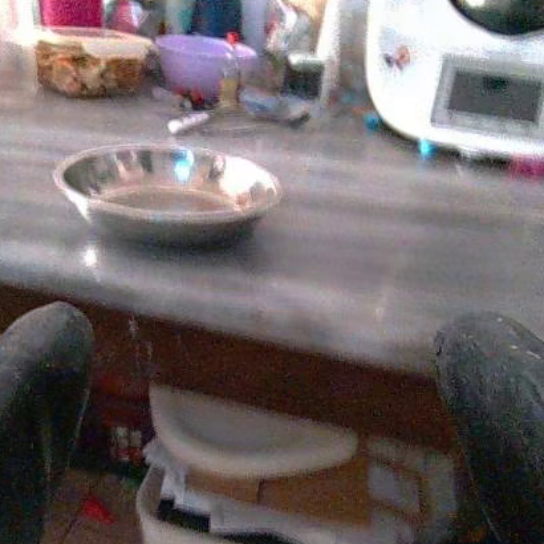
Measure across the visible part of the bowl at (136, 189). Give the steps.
Actual span ≈ 13.0 cm
Opposite edges: (54, 179), (272, 208)
Span in the image = √((272 - 54)² + (208 - 179)²) = 220 px
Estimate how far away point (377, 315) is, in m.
0.27
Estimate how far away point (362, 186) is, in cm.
45.9
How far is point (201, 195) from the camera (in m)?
0.38
